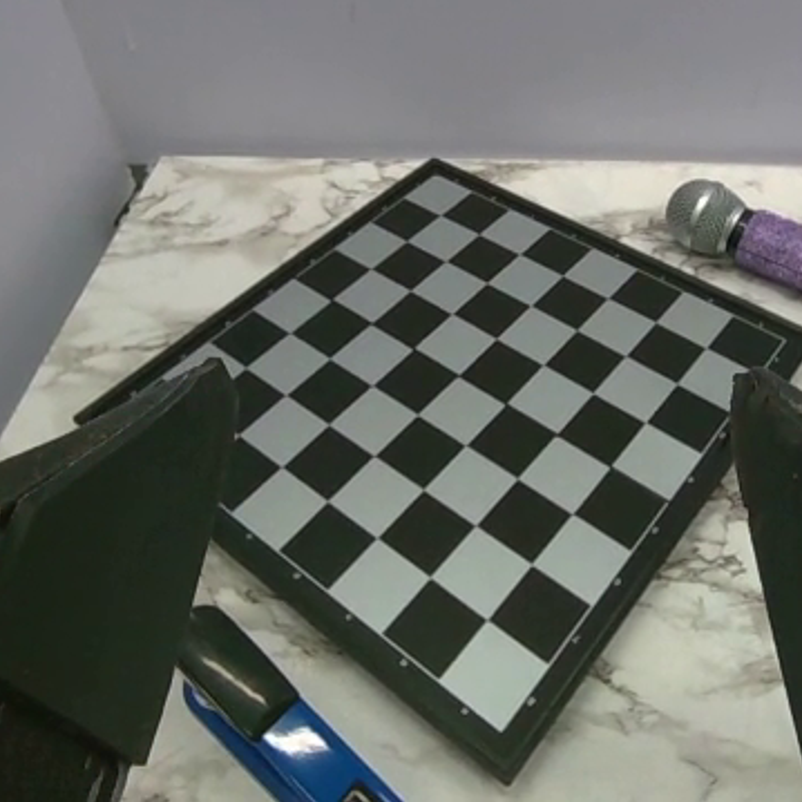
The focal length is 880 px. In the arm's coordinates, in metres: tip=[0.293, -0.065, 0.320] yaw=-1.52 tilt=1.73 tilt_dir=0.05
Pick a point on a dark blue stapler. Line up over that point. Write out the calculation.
Dark blue stapler: pixel (240, 693)
Spot straight below the gripper: below the picture
Gap right in the picture ≈ -0.106 m
Gap up in the picture ≈ 0.056 m
Picture right, in the arm's axes = (cos(yaw), sin(yaw)) = (cos(-1.52), sin(-1.52)) = (0.051, -0.999)
Picture up, in the arm's axes = (-sin(yaw), cos(yaw)) = (0.999, 0.051)
Move = gap right × picture right + gap up × picture up = -0.106 × (0.051, -0.999) + 0.056 × (0.999, 0.051) = (0.051, 0.109) m
Target = tip + move = (0.293, -0.065) + (0.051, 0.109) = (0.344, 0.044) m
Distance to move = √(0.051² + 0.109²) = 0.120 m
Already lined up (within 0.02 m)? 0.120 ≥ 0.02, so no
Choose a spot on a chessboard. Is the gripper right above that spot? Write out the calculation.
Chessboard: pixel (483, 389)
Spot straight below the gripper: below the picture
Gap right in the picture ≈ -0.013 m
Gap up in the picture ≈ 0.244 m
Picture right, in the arm's axes = (cos(yaw), sin(yaw)) = (cos(-1.52), sin(-1.52)) = (0.051, -0.999)
Picture up, in the arm's axes = (-sin(yaw), cos(yaw)) = (0.999, 0.051)
Move = gap right × picture right + gap up × picture up = -0.013 × (0.051, -0.999) + 0.244 × (0.999, 0.051) = (0.243, 0.025) m
Target = tip + move = (0.293, -0.065) + (0.243, 0.025) = (0.536, -0.040) m
Distance to move = √(0.243² + 0.025²) = 0.244 m
Lined up (within 0.02 m)? 0.244 ≥ 0.02, so no
